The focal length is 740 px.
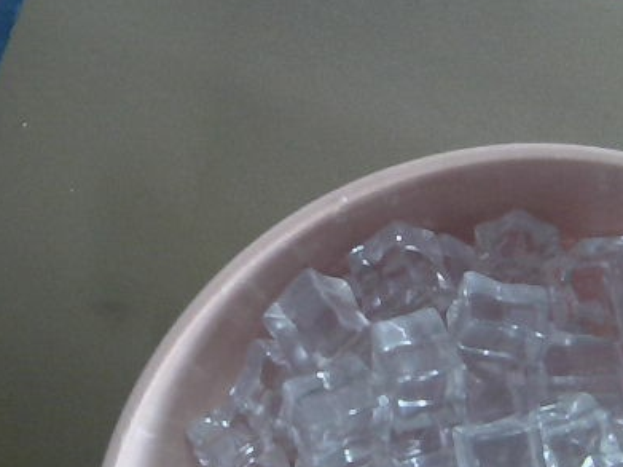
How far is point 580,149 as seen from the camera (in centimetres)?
16.4

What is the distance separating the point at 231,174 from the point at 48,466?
121mm

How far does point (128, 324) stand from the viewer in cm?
26.0

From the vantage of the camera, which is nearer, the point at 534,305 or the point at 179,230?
the point at 534,305

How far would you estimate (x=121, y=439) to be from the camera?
0.161 metres

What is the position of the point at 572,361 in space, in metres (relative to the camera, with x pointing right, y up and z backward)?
(0.073, -0.035, -0.207)

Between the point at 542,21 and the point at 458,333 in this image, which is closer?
the point at 458,333

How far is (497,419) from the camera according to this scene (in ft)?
0.678

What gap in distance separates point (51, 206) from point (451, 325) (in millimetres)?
145

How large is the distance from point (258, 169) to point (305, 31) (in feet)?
0.172

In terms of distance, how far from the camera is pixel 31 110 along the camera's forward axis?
25.9 cm

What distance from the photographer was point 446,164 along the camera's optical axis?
16.4 centimetres

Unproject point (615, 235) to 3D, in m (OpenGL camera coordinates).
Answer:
(0.085, 0.000, -0.207)

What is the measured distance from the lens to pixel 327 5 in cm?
26.2

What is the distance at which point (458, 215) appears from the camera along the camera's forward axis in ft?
0.674

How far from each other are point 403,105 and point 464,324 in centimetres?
9.1

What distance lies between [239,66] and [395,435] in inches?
5.42

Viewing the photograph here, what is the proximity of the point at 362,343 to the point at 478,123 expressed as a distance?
0.101 meters

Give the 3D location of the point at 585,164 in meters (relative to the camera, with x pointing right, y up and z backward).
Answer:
(0.062, 0.015, -0.166)

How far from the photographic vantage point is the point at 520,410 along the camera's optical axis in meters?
0.207

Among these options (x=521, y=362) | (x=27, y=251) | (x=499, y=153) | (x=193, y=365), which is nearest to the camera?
(x=499, y=153)

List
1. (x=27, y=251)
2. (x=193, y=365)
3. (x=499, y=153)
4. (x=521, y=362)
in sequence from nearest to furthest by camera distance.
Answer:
(x=499, y=153) → (x=193, y=365) → (x=521, y=362) → (x=27, y=251)

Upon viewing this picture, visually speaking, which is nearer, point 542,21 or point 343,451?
point 343,451
